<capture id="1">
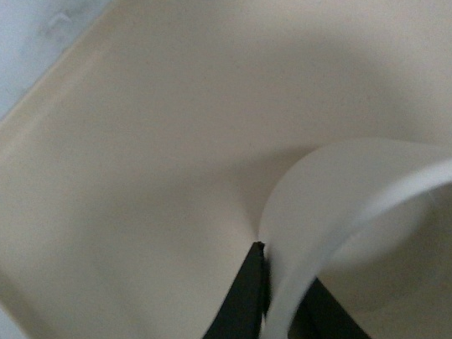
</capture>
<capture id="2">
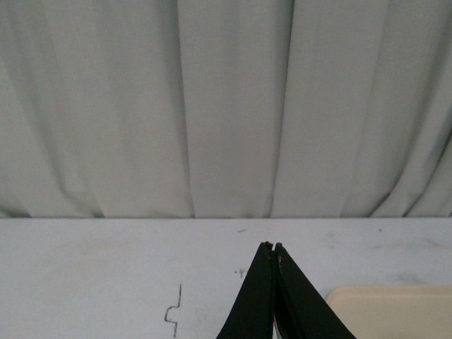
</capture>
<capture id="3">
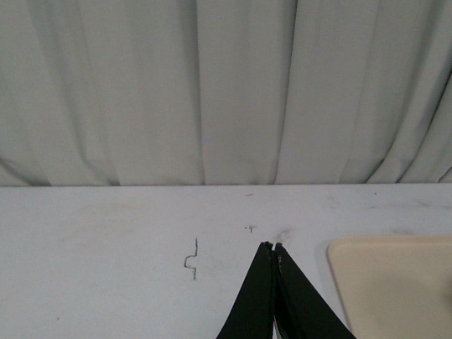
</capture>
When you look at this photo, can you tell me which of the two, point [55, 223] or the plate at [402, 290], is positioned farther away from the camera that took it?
point [55, 223]

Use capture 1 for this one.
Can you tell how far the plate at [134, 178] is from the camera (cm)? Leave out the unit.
16.1

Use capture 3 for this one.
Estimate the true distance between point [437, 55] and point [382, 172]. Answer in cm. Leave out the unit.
19.8

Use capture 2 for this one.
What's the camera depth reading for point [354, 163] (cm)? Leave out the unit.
44.0

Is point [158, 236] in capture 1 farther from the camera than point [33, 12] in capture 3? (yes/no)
no

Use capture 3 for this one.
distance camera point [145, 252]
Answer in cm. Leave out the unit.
43.7

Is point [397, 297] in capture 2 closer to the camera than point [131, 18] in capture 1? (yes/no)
no

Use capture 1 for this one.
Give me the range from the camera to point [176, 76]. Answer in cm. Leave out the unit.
15.7

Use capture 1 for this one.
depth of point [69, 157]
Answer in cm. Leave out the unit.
16.5

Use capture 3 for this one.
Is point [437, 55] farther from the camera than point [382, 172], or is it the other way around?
point [382, 172]

